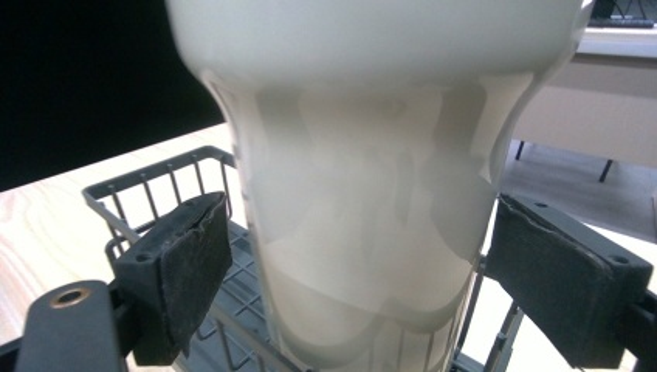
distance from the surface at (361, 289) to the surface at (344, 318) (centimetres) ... 1.2
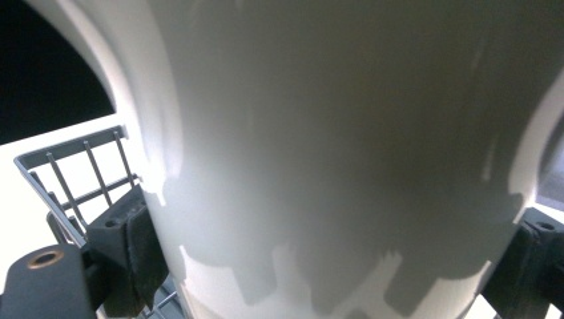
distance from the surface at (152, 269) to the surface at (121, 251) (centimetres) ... 1.1
